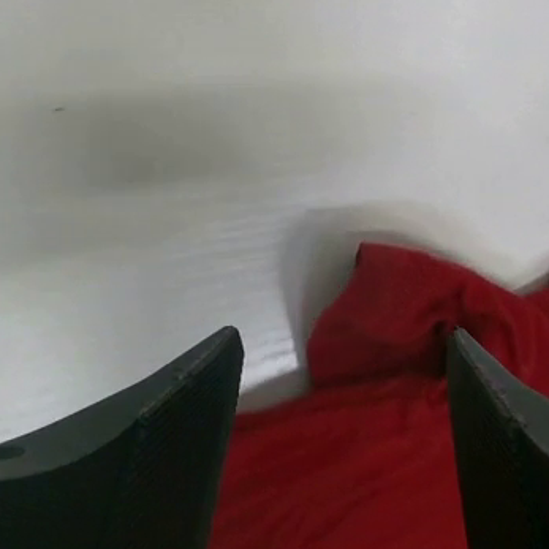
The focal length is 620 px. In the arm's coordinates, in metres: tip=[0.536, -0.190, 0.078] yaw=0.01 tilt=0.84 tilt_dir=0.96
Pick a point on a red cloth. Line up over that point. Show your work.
Red cloth: at (339, 532)
Going straight down, the gripper lands at: (251, 287)
Offset right in the image ≈ 0.030 m
Offset up in the image ≈ -0.097 m
Image right, in the arm's axes = (cos(yaw), sin(yaw)) = (cos(0.01), sin(0.01)) = (1.000, 0.010)
Image up, in the arm's axes = (-sin(yaw), cos(yaw)) = (-0.010, 1.000)
Move = offset right * image right + offset up * image up = 0.030 * (1.000, 0.010) + (-0.097) * (-0.010, 1.000) = (0.031, -0.097) m
Goal = tip + move = (0.536, -0.190) + (0.031, -0.097) = (0.567, -0.287) m
Distance to move = sqrt(0.031^2 + (-0.097)^2) = 0.102 m
Lined up before moving (within 0.02 m)? 0.102 >= 0.02, so no
